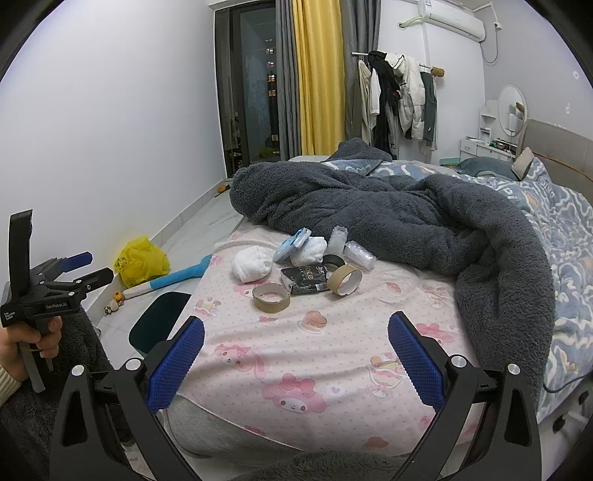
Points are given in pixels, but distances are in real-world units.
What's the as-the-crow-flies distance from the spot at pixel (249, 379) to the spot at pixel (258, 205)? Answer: 37.9cm.
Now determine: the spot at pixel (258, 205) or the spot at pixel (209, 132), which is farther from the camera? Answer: The spot at pixel (209, 132).
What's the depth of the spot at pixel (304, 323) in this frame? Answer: 28.4cm.
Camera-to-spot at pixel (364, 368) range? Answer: 23.0cm.
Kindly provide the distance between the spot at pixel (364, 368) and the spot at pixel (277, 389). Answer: 10.2cm.
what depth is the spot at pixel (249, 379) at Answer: 22.9cm.
